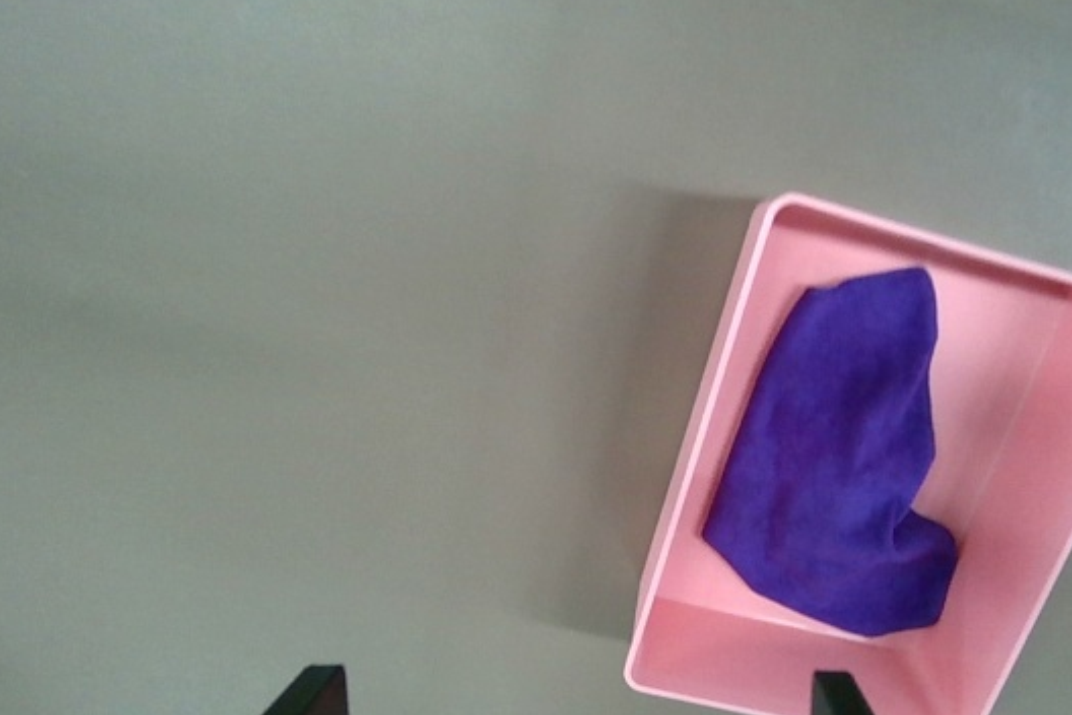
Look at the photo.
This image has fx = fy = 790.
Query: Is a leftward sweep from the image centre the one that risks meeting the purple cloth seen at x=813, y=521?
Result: no
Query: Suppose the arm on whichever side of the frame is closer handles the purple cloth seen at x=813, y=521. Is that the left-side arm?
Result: no
